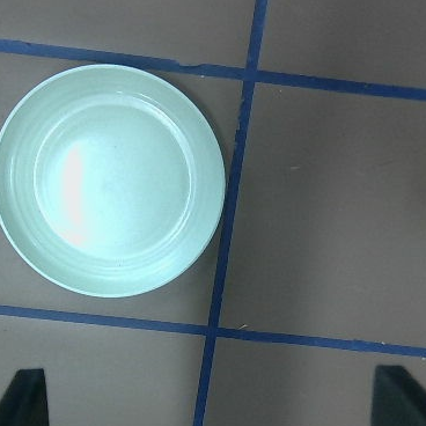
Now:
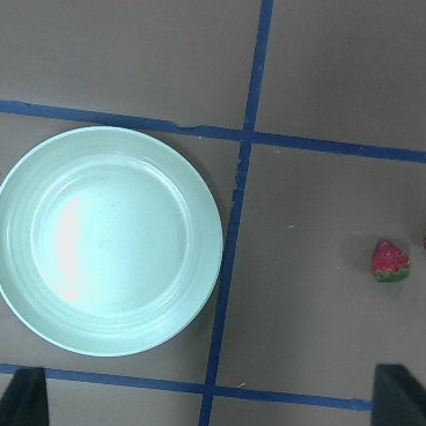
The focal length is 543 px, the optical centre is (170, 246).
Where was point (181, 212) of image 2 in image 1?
[183, 153]
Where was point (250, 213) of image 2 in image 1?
[253, 154]
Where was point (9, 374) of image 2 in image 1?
[16, 316]
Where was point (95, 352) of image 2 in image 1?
[99, 293]
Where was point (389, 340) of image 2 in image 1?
[391, 282]
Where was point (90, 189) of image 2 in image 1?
[92, 130]
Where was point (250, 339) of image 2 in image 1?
[253, 281]
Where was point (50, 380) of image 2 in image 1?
[56, 322]
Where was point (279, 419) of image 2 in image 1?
[281, 360]
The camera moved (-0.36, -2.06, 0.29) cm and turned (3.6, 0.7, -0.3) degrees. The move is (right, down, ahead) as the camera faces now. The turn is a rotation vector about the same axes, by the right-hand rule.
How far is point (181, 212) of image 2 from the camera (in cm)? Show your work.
Match in image 1: (183, 153)
Lens distortion: small
Without the rotation = (183, 153) rotated by (-3.6, -0.7, 0.3) degrees = (177, 188)
Disparity in y = 188 - 212 = -24 px
Pixels from centre = 188 - 246 = -58 px
Depth = (focal length * move down - pixels from centre * move ahead) / disparity = (543 * (-2.06) - (-58) * 0.29) / (-24) = (-1118.58 - (-16.82)) / (-24) = -1101.76 / (-24) = 45.9 cm
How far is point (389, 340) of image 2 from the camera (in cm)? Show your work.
Match in image 1: (391, 282)
Lens distortion: small
Without the rotation = (391, 282) rotated by (-3.6, -0.7, 0.3) degrees = (384, 317)
Disparity in y = 317 - 340 = -23 px
Pixels from centre = 317 - 246 = 71 px
Depth = (focal length * move down - pixels from centre * move ahead) / disparity = (543 * (-2.06) - 71 * 0.29) / (-23) = (-1118.58 - 20.59) / (-23) = -1139.17 / (-23) = 49.5 cm
